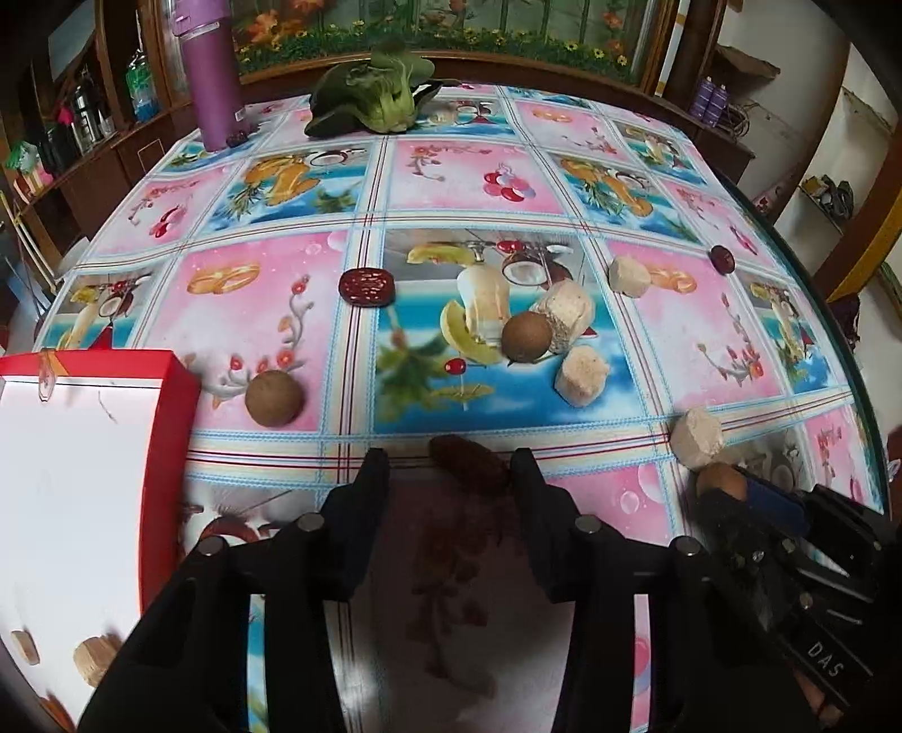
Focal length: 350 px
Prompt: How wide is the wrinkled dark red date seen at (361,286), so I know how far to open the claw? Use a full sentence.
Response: A grasp on the wrinkled dark red date seen at (361,286) requires a jaw opening of about 19 millimetres.

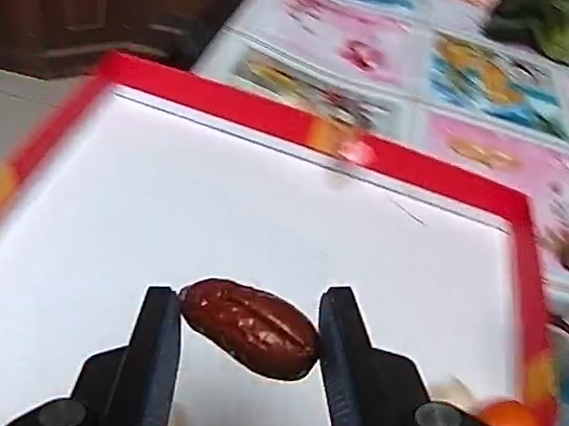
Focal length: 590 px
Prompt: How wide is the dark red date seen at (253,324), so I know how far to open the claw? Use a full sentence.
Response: A grasp on the dark red date seen at (253,324) requires a jaw opening of about 15 millimetres.

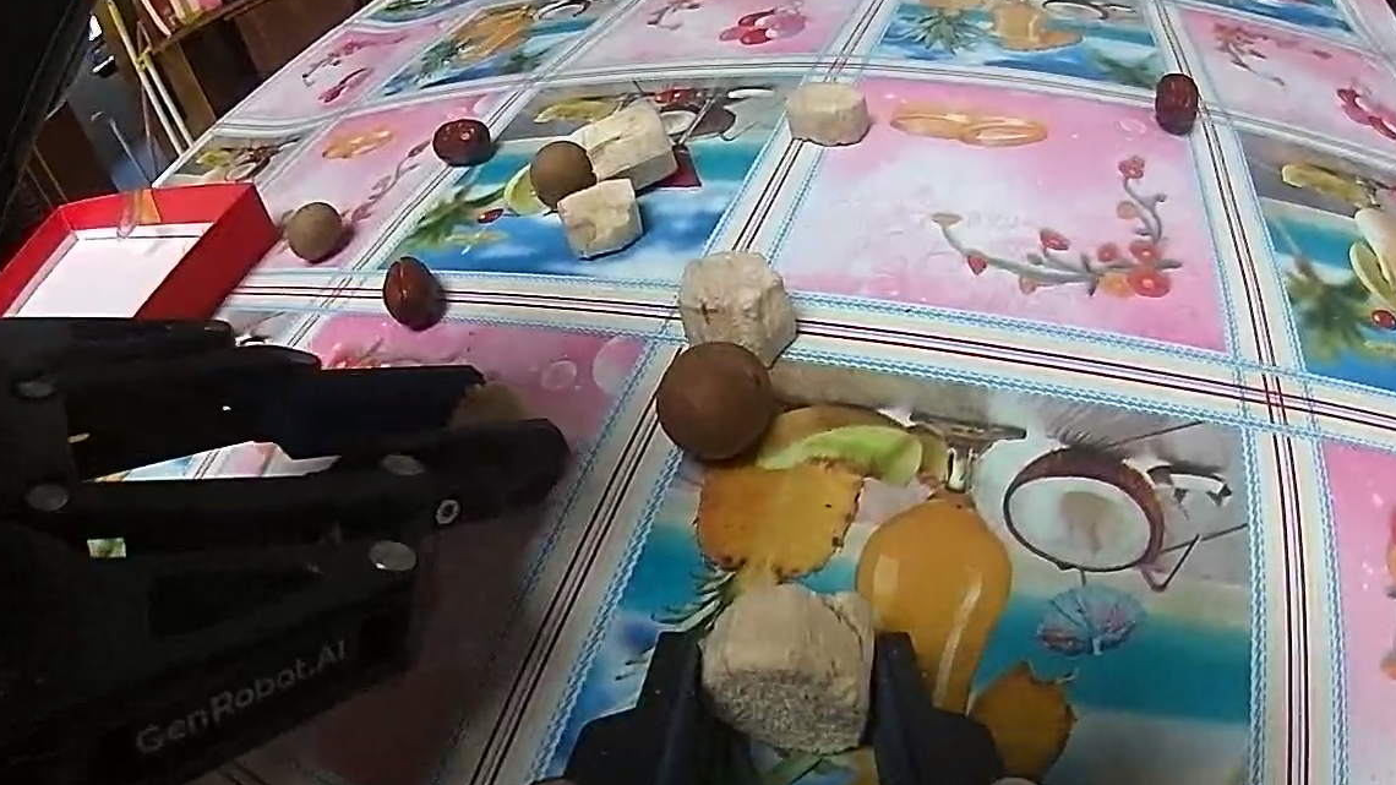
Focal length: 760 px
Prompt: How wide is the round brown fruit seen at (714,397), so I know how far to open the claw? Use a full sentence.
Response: A grasp on the round brown fruit seen at (714,397) requires a jaw opening of about 24 millimetres.

